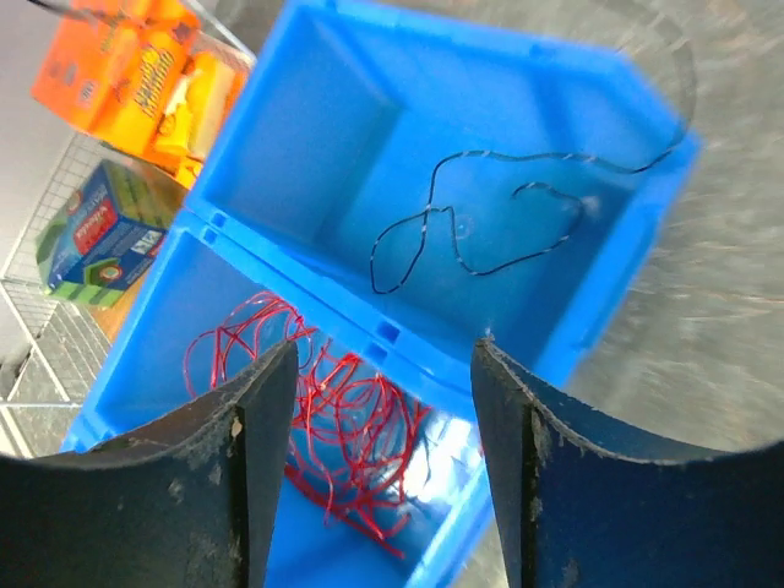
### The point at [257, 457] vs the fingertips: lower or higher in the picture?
Lower.

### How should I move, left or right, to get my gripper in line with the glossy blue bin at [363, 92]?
Left.

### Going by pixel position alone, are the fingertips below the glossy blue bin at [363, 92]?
Yes.

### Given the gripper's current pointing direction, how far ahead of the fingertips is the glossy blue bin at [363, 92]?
25.1cm.

